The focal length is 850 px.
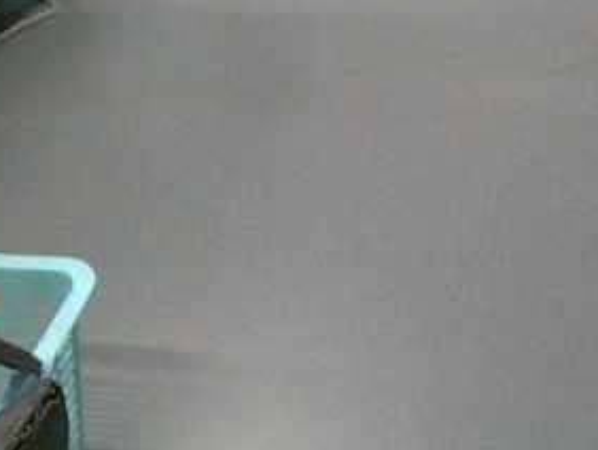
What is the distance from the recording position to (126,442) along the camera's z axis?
0.772 meters

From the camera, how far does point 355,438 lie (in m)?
0.760

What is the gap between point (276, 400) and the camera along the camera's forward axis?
2.638 feet

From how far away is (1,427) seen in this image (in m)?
0.089

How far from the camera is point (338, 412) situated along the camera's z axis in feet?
2.582

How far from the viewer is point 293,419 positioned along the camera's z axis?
78.3cm

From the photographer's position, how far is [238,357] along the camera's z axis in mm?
852
